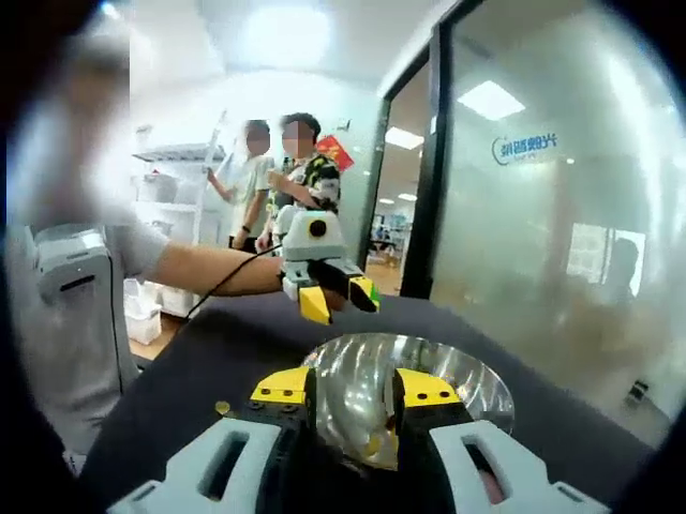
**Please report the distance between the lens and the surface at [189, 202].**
Around 1.80 meters

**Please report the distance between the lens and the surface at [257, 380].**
Around 0.25 meters

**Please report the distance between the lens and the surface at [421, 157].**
Around 0.90 meters

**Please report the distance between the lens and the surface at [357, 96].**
Around 1.69 meters

